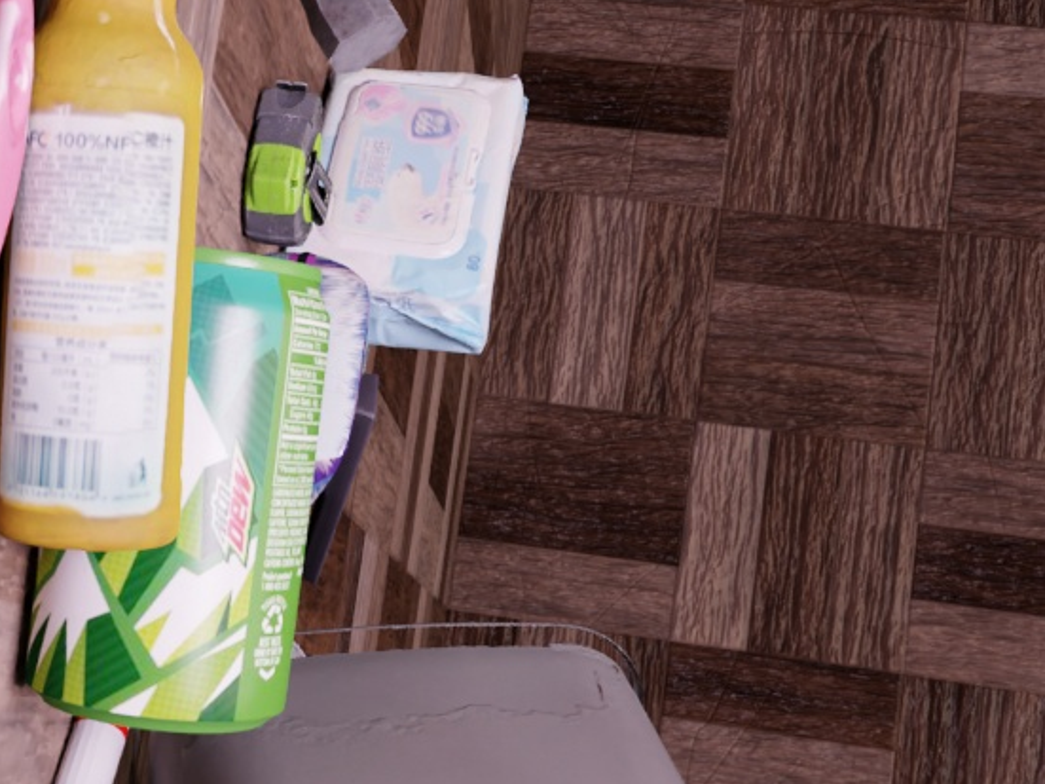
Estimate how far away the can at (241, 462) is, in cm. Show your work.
Opposite edges: (217, 250), (153, 732)
Actual span ~ 15.3 cm
Span in pixels = sqrt((217 - 153)**2 + (732 - 250)**2) = 486 px
Focal length ~ 1740 px
Depth = focal length * actual span / span in pixels = 1740 * 15.3 / 486 = 54.8 cm
